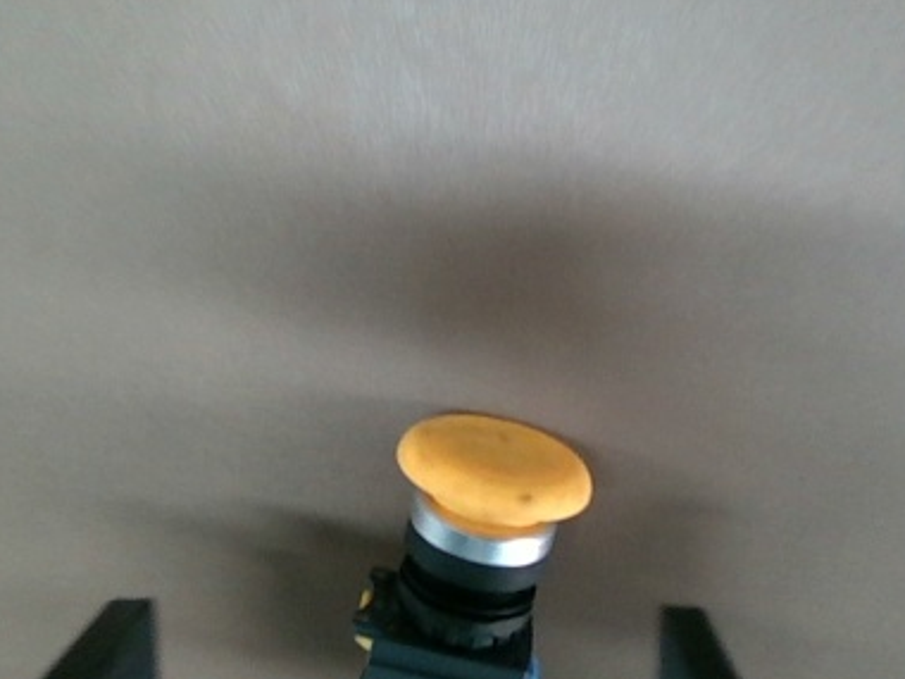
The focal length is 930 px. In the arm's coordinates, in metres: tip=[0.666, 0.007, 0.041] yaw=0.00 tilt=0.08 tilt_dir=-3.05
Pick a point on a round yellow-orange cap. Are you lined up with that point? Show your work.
Round yellow-orange cap: at (494, 472)
Spot straight below the gripper: (427, 585)
Error right in the image ~ 0.013 m
Error up in the image ~ 0.023 m
Image right, in the arm's axes = (cos(yaw), sin(yaw)) = (cos(0.00), sin(0.00)) = (1.000, 0.000)
Image up, in the arm's axes = (-sin(yaw), cos(yaw)) = (0.000, 1.000)
Move = error right * image right + error up * image up = 0.013 * (1.000, 0.000) + 0.023 * (0.000, 1.000) = (0.013, 0.023) m
Target = tip + move = (0.666, 0.007) + (0.013, 0.023) = (0.679, 0.030) m
Distance to move = sqrt(0.013**2 + 0.023**2) = 0.026 m
Lined up (within 0.02 m)? 0.026 >= 0.02, so no
